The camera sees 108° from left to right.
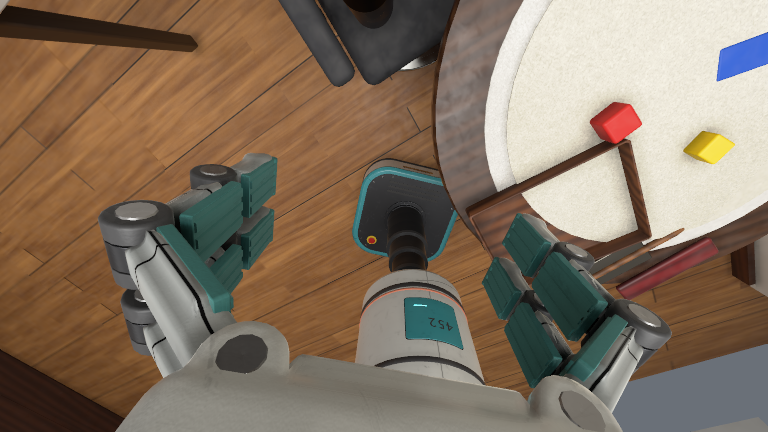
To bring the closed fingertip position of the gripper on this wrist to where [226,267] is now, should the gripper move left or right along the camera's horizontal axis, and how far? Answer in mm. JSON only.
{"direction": "left", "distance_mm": 62}

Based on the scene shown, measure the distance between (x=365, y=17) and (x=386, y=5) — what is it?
43 millimetres

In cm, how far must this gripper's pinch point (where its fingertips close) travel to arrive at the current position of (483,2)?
50.6

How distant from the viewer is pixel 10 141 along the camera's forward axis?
1.413 m

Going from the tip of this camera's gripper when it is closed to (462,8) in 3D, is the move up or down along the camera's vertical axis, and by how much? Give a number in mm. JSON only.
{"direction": "up", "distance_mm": 352}

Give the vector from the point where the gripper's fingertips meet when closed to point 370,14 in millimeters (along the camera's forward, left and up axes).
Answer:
(337, 27, 353)

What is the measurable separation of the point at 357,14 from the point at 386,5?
0.053 m

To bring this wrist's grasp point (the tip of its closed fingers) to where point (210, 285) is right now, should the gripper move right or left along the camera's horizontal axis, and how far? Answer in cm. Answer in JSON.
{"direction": "left", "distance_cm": 4.0}

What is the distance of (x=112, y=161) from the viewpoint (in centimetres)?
144.6

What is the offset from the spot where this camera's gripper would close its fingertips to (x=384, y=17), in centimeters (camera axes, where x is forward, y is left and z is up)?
(42.5, 0.2, 40.9)

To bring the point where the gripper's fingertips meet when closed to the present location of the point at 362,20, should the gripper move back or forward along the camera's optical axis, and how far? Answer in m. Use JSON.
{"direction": "forward", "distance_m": 0.408}

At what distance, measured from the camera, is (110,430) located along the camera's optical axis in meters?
2.486

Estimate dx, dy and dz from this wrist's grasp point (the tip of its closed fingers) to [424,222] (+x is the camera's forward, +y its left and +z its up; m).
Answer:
(1.171, -0.186, -0.025)

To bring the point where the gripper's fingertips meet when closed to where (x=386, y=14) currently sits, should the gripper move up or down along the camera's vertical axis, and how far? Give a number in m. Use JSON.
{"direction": "up", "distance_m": 0.409}

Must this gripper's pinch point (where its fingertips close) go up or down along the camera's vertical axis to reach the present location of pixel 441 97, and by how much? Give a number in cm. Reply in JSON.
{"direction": "up", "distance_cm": 23.1}

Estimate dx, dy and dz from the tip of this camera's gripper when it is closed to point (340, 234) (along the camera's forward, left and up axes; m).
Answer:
(1.459, 0.251, -0.100)

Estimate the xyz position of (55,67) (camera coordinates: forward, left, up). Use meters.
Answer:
(1.250, 1.456, 0.658)

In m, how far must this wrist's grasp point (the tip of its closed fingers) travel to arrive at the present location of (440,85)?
0.463

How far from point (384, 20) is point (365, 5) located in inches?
7.07

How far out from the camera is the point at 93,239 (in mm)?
1677
